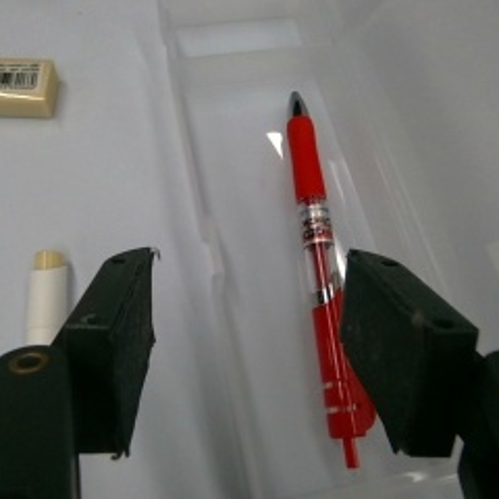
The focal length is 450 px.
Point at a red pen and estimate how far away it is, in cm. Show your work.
Pixel: (319, 273)
Edge pixels: (306, 111), (358, 465)
Size in pixels = sqrt((358 - 306)**2 + (465 - 111)**2) = 358 px
Actual size ~ 13.5 cm
Depth = focal length * actual size / size in pixels = 450 * 13.5 / 358 = 17.0 cm
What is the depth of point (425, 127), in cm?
20.3
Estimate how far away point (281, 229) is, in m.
0.181
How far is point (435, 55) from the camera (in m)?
0.158
